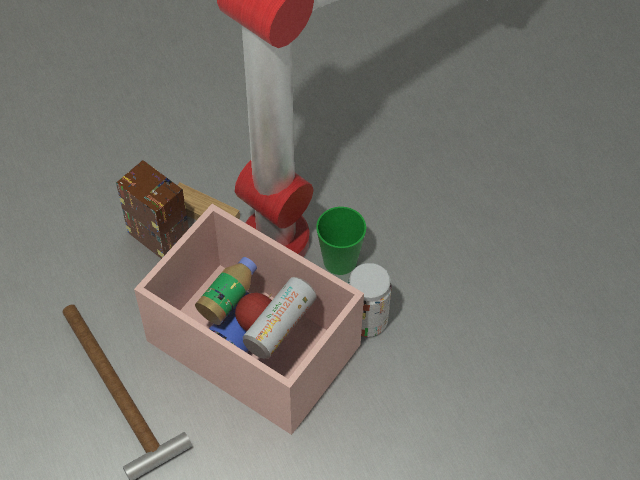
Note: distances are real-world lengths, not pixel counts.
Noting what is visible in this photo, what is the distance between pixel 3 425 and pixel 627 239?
112.1 centimetres

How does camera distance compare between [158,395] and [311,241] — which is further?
[311,241]

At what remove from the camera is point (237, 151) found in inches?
86.84

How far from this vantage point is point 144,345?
1979mm

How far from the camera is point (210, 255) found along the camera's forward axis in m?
2.007

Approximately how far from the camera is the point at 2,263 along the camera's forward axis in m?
2.067

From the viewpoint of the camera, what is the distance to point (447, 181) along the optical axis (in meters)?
2.170

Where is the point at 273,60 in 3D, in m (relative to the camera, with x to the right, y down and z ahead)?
(-0.065, -0.251, 1.646)

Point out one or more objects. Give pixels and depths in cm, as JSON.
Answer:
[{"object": "cup", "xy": [341, 234], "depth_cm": 205.9}, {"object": "jar", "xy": [373, 296], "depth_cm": 188.0}]

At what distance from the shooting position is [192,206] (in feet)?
6.916

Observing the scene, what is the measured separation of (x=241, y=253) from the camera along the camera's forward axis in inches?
77.84

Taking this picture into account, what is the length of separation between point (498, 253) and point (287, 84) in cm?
57.9

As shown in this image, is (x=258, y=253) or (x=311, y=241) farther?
(x=311, y=241)

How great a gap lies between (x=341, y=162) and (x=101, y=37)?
572 mm

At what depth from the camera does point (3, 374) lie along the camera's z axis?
194.8cm

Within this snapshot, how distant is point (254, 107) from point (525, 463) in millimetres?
706

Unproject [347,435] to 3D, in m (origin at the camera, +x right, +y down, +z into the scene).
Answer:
(0.044, 0.315, 1.891)

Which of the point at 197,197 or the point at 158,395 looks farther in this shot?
the point at 197,197
